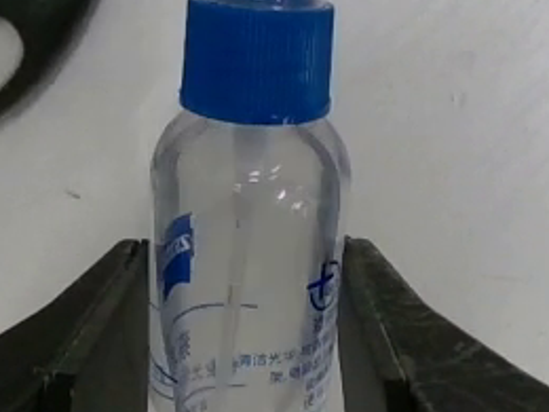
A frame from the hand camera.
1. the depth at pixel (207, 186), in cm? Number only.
12
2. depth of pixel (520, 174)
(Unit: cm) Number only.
18
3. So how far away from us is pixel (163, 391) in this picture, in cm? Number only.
14
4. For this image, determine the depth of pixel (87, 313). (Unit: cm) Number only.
11
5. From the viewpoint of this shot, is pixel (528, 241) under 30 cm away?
yes
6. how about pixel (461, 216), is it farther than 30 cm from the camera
no
